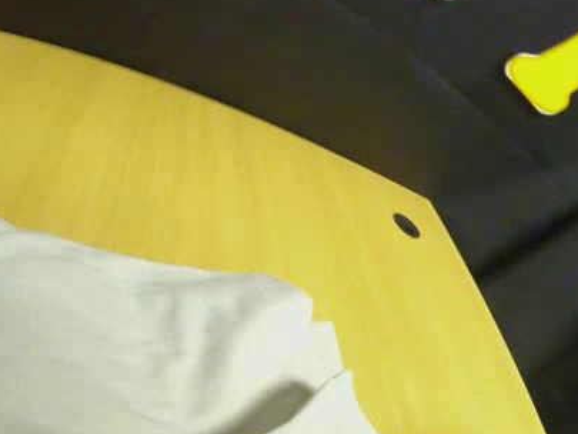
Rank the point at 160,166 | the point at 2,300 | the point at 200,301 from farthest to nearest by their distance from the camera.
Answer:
the point at 160,166 > the point at 200,301 > the point at 2,300

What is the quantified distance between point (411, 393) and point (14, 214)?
1.377 ft

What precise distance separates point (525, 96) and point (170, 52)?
1.814 ft

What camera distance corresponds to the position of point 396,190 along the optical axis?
2.718 ft

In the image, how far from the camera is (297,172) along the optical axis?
0.634 meters

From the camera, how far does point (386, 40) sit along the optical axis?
56.5 centimetres

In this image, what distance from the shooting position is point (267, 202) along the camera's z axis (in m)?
0.535

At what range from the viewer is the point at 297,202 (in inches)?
22.61

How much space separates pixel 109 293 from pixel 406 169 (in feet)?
2.157

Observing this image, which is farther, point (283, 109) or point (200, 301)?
point (283, 109)

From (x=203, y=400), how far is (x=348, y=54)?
522 mm

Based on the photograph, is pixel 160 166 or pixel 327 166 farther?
pixel 327 166

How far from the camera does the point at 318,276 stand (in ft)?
1.600

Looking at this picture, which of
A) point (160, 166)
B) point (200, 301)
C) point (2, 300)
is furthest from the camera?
point (160, 166)

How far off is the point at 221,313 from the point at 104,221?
0.145m

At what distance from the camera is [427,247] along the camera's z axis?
73.9cm

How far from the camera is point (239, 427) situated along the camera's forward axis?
236 mm

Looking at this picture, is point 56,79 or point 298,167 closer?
point 56,79

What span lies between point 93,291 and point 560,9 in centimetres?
70.3

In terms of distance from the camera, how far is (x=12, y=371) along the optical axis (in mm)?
183

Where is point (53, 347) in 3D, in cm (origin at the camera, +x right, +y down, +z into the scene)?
(-12.5, 7.4, 20.8)

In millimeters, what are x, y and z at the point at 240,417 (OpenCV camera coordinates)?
(-29, 132, 242)

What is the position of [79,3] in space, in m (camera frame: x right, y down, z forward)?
(-0.248, -0.304, 0.458)
